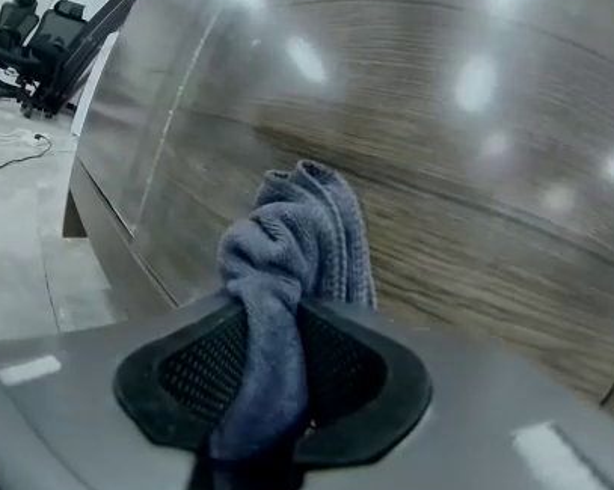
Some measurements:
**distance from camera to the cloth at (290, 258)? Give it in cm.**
10.4 centimeters.

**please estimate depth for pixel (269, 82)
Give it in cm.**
11.8 centimeters.

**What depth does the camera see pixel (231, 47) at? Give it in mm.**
128 millimeters.

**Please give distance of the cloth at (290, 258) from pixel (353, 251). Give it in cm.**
3.1 centimeters.

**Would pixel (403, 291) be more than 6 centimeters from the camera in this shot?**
Yes.

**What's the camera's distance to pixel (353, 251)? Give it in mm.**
110 millimeters.

